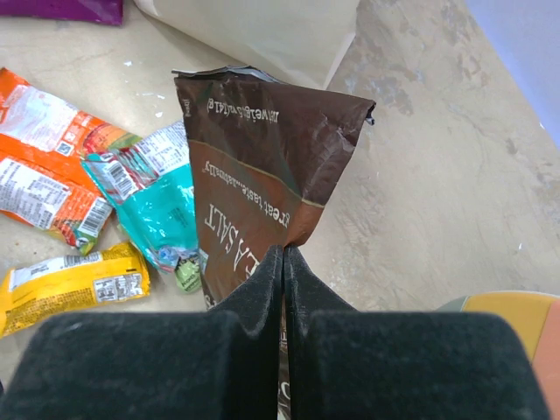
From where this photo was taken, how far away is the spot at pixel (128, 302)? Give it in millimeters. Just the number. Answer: 335
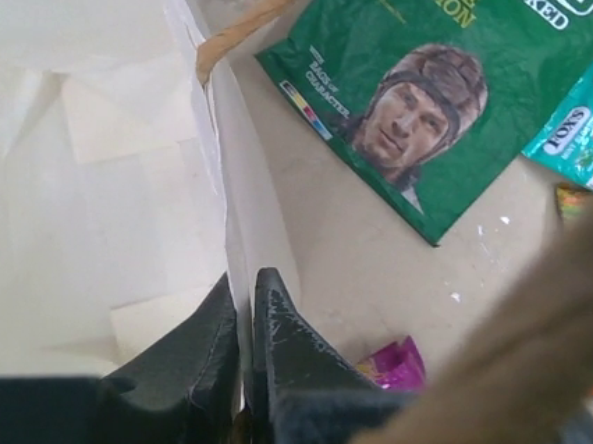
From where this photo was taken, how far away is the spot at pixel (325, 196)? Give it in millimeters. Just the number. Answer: 417
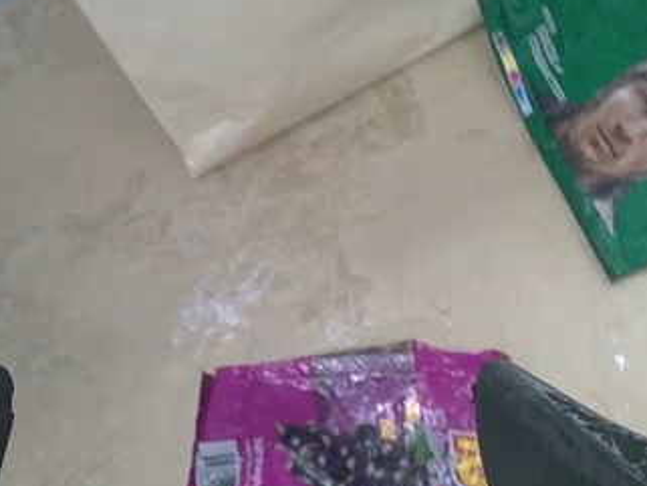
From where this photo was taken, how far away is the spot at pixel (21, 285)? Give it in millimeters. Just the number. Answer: 521
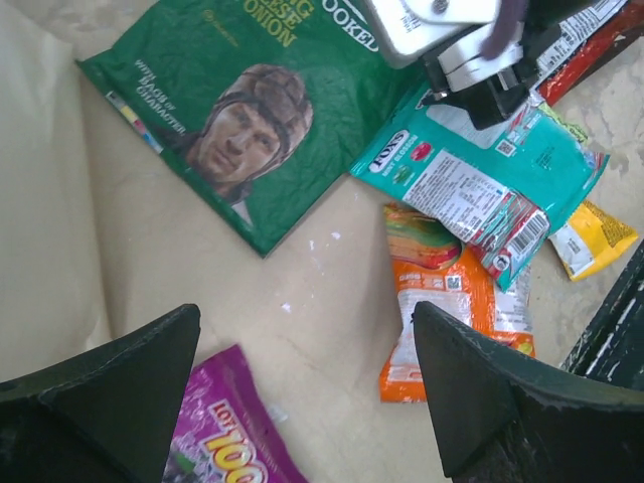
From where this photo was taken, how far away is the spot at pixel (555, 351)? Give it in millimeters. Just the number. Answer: 348
